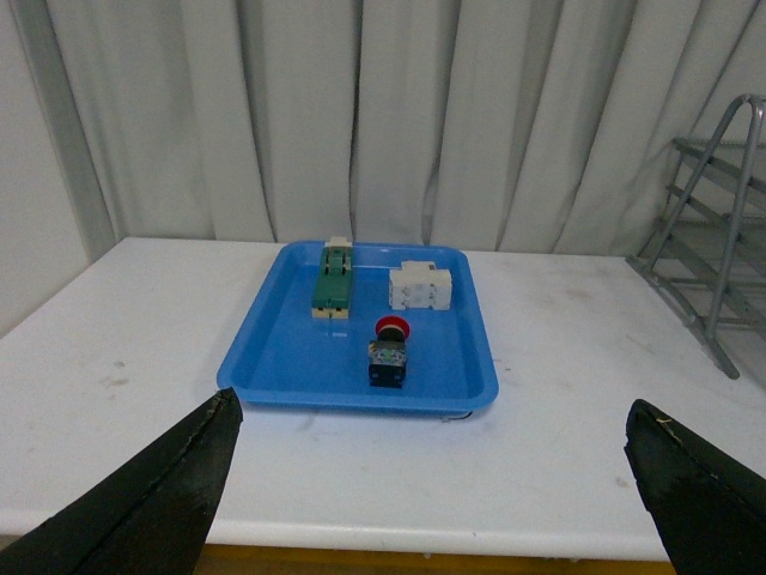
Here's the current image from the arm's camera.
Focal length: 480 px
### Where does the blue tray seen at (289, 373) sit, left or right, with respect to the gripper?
From what I can see, left.

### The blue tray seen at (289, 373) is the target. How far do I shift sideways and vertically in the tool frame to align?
Go 10.6 cm to the left and 25.1 cm down.

